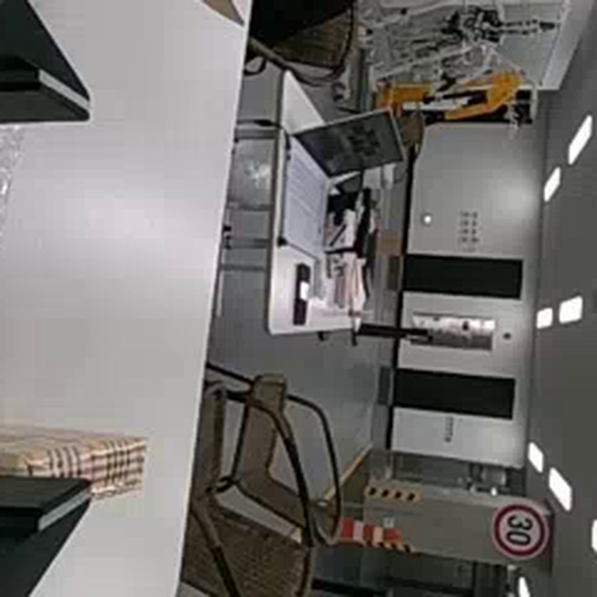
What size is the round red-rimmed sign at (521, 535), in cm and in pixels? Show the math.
Real size: about 44.5 cm
Opposite edges: (521, 503), (521, 558)
Size in the image = 558 - 503 = 55 px
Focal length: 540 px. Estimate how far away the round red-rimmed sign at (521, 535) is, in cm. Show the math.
Depth = focal length * real size / size in the image = 540 * 44.5 / 55 = 436.9 cm
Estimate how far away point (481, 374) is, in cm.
1006.8
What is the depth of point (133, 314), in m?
0.495
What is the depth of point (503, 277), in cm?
984.9
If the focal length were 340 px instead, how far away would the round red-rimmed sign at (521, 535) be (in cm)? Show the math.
Depth = focal length * real size / size in the image = 340 * 44.5 / 55 = 275.1 cm
